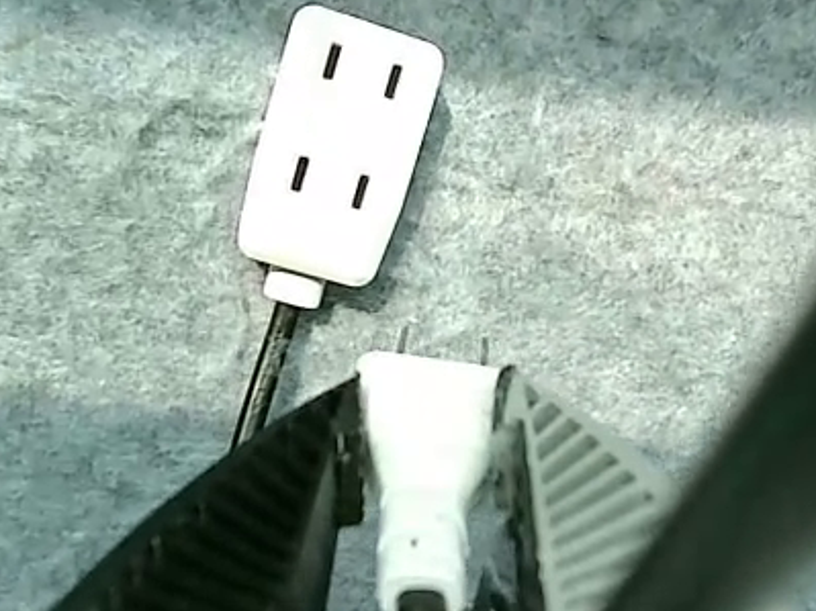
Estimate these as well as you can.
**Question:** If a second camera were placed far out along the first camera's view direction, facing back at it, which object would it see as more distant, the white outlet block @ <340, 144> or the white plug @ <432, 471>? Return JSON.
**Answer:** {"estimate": "the white plug"}

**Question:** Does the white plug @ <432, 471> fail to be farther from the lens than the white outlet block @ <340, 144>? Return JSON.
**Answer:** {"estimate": "yes"}

